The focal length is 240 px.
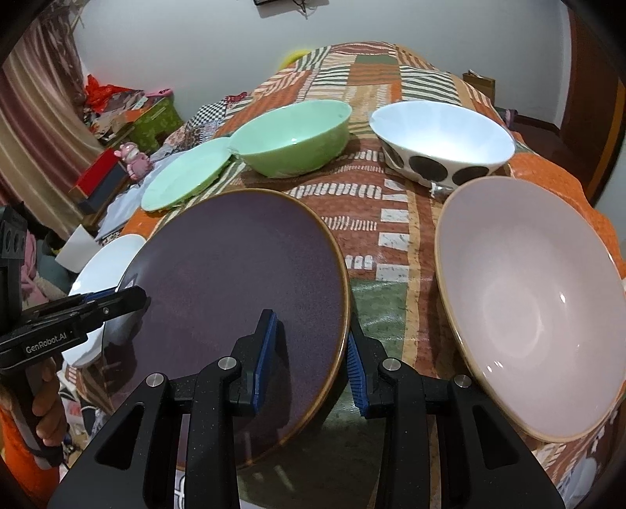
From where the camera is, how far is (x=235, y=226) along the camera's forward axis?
6.56 inches

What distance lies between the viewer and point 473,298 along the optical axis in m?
0.11

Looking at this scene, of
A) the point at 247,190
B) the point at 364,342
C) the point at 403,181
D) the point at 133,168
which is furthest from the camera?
the point at 133,168

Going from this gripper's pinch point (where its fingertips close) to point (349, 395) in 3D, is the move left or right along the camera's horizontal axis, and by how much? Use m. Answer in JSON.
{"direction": "right", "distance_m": 0.020}

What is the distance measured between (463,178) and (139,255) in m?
0.28

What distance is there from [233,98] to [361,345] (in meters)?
1.13

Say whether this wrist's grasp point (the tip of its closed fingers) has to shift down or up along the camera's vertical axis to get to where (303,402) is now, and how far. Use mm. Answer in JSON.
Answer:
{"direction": "down", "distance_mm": 23}

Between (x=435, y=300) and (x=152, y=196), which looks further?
(x=152, y=196)

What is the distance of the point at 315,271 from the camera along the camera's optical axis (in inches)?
4.91

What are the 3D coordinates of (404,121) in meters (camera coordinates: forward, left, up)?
(0.221, -0.110, 0.154)

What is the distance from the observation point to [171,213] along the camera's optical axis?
0.29 m

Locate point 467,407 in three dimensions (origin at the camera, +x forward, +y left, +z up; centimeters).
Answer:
(5.0, -4.8, -4.4)

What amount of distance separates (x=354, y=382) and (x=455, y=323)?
42 mm

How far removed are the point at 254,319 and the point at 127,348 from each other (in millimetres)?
113

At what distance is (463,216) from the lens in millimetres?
112

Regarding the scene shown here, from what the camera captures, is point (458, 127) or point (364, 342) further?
point (458, 127)

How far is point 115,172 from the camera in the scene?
0.84m

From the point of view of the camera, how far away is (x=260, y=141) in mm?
276

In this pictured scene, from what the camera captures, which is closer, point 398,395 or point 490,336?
point 398,395

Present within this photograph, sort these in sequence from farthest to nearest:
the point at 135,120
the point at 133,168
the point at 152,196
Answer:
the point at 135,120, the point at 133,168, the point at 152,196

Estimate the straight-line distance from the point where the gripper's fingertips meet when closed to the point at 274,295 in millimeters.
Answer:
25

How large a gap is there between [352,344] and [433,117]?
266 mm

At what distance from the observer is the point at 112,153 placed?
0.79 m

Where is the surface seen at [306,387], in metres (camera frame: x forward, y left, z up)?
(0.093, 0.000, -0.054)

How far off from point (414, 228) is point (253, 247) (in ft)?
0.36

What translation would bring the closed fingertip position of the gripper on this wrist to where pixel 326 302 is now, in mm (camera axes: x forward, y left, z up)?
(-17, -8, 17)

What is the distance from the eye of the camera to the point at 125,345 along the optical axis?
139 mm
